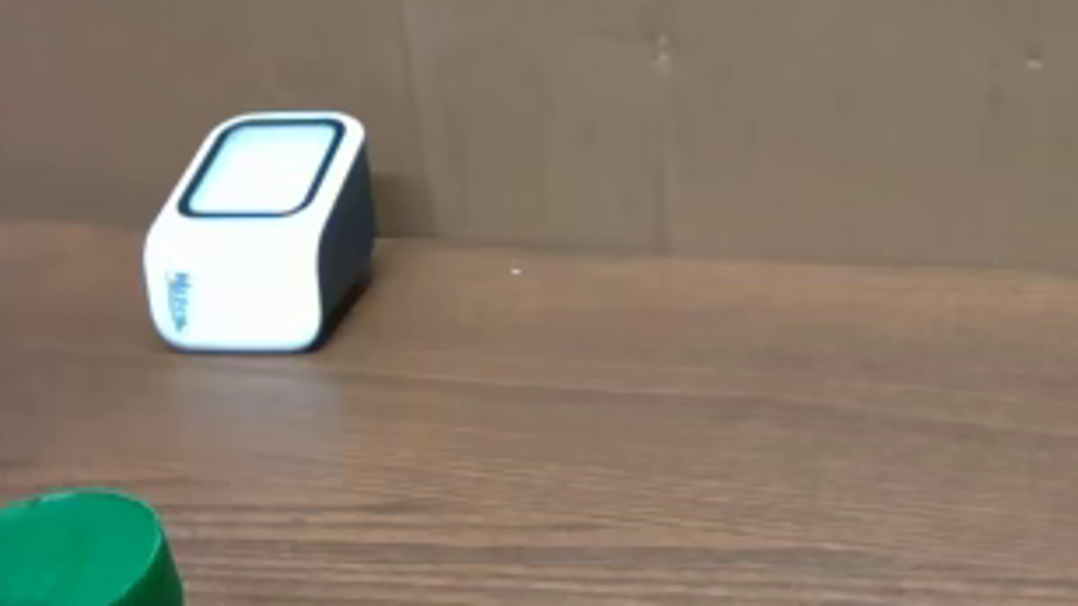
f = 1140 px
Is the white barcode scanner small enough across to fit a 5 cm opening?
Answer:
Nope.
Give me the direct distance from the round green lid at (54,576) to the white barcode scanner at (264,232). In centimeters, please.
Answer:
~29.0 cm
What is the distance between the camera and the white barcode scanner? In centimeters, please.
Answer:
Roughly 54.6 cm.
